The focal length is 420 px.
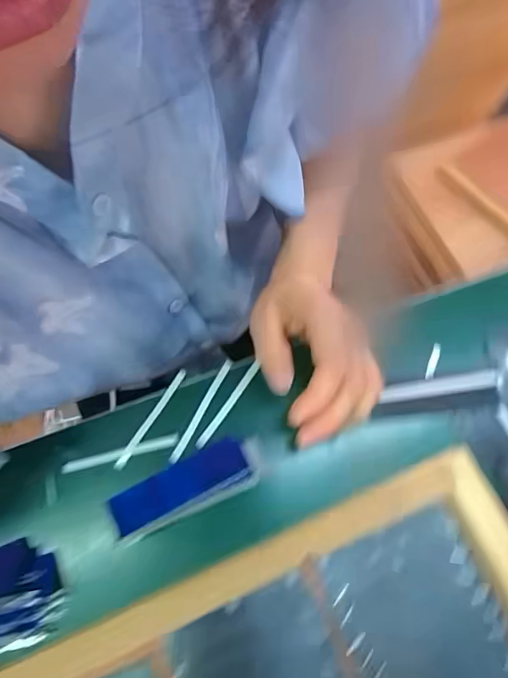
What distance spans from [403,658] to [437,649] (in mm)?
21

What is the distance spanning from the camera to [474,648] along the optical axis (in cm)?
24.6

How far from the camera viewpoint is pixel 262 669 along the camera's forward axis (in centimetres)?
24.9

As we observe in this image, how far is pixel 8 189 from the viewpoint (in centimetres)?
20.8

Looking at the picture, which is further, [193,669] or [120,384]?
[120,384]

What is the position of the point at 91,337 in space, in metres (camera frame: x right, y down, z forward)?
(-0.104, -0.001, 0.269)

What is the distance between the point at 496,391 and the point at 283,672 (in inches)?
9.09

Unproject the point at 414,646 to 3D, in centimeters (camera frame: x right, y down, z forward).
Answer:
(9.4, 18.0, 24.6)

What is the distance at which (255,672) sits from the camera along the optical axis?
0.249m

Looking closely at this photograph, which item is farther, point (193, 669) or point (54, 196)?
point (193, 669)

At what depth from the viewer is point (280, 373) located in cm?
31.8

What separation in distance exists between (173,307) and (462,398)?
228 mm

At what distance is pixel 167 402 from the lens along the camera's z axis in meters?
0.305

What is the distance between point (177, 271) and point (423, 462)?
215 mm

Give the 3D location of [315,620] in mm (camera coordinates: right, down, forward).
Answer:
(37, 170, 254)

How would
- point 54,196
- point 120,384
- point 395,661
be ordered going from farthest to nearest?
point 120,384 → point 395,661 → point 54,196

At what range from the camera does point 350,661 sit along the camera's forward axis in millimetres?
246

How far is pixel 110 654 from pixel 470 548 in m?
0.224

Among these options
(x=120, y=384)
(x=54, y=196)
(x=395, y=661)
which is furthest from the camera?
(x=120, y=384)

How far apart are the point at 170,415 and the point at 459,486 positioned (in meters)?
0.199

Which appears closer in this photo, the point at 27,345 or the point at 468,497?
the point at 27,345

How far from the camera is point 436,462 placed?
272 mm

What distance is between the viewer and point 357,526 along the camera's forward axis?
10.54 inches
